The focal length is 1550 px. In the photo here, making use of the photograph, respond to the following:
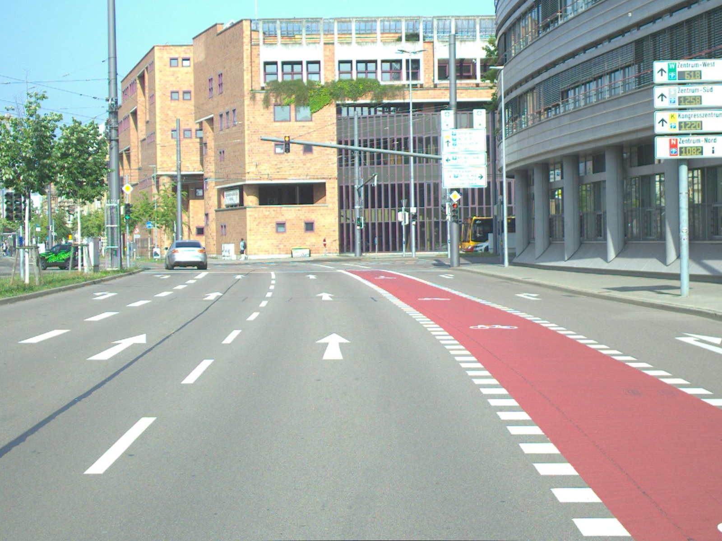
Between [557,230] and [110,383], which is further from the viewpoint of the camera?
[557,230]

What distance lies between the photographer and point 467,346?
20475 millimetres

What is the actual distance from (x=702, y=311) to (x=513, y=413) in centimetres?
1677

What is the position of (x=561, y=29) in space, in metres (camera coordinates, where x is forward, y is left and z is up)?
(59.50, -7.71, 9.26)

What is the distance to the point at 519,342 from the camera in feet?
70.0

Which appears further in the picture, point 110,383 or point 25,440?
point 110,383

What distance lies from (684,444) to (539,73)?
174ft

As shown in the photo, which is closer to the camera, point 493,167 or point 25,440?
point 25,440

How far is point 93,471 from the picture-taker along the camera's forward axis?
990cm

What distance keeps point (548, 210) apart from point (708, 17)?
70.5 feet

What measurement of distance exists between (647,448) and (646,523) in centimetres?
292

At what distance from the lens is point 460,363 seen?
59.0ft

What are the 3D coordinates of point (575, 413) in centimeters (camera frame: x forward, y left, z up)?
(1296, -180, -119)

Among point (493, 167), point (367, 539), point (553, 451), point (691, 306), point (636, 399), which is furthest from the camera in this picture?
point (493, 167)

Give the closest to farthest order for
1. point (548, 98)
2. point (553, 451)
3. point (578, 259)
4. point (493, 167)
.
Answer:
point (553, 451) → point (578, 259) → point (548, 98) → point (493, 167)

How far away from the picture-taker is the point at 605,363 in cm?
1789

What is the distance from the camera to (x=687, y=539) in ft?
25.5

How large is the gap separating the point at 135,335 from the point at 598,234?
37.9 meters

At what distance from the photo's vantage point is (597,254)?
5586 centimetres

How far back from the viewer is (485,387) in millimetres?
15151

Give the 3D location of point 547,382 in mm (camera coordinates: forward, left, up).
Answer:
(15613, -1885, -1126)

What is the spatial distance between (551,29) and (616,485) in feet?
174

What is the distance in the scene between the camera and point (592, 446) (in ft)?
36.4
